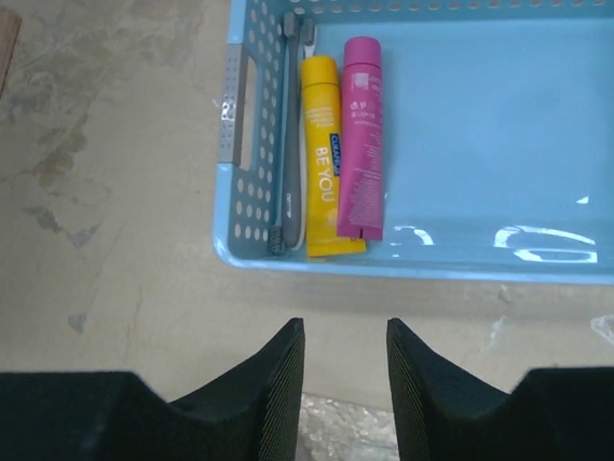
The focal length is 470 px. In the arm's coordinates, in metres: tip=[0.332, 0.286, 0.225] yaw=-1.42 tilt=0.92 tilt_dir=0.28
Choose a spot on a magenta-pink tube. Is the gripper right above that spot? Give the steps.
Magenta-pink tube: pixel (359, 224)
Where the gripper would land: (394, 303)
Error right in the image ≈ -0.022 m
Error up in the image ≈ 0.057 m
Image right, in the arm's axes = (cos(yaw), sin(yaw)) = (cos(-1.42), sin(-1.42)) = (0.150, -0.989)
Image up, in the arm's axes = (-sin(yaw), cos(yaw)) = (0.989, 0.150)
Move = error right × image right + error up × image up = -0.022 × (0.150, -0.989) + 0.057 × (0.989, 0.150) = (0.053, 0.030) m
Target = tip + move = (0.332, 0.286) + (0.053, 0.030) = (0.385, 0.316) m
Distance to move = √(0.053² + 0.030²) = 0.061 m
Lined up (within 0.02 m)? 0.061 ≥ 0.02, so no
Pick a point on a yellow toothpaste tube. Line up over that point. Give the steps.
Yellow toothpaste tube: pixel (321, 102)
Where the gripper would land: (394, 303)
Error right in the image ≈ -0.048 m
Error up in the image ≈ 0.148 m
Image right, in the arm's axes = (cos(yaw), sin(yaw)) = (cos(-1.42), sin(-1.42)) = (0.150, -0.989)
Image up, in the arm's axes = (-sin(yaw), cos(yaw)) = (0.989, 0.150)
Move = error right × image right + error up × image up = -0.048 × (0.150, -0.989) + 0.148 × (0.989, 0.150) = (0.139, 0.070) m
Target = tip + move = (0.332, 0.286) + (0.139, 0.070) = (0.471, 0.356) m
Distance to move = √(0.139² + 0.070²) = 0.156 m
Lined up to begin with (within 0.02 m)? 0.156 ≥ 0.02, so no
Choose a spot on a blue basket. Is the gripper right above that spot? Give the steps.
Blue basket: pixel (537, 35)
Where the gripper would land: (394, 303)
Error right in the image ≈ 0.116 m
Error up in the image ≈ 0.203 m
Image right, in the arm's axes = (cos(yaw), sin(yaw)) = (cos(-1.42), sin(-1.42)) = (0.150, -0.989)
Image up, in the arm's axes = (-sin(yaw), cos(yaw)) = (0.989, 0.150)
Move = error right × image right + error up × image up = 0.116 × (0.150, -0.989) + 0.203 × (0.989, 0.150) = (0.218, -0.084) m
Target = tip + move = (0.332, 0.286) + (0.218, -0.084) = (0.550, 0.202) m
Distance to move = √(0.218² + (-0.084)²) = 0.234 m
Lined up (within 0.02 m)? 0.234 ≥ 0.02, so no
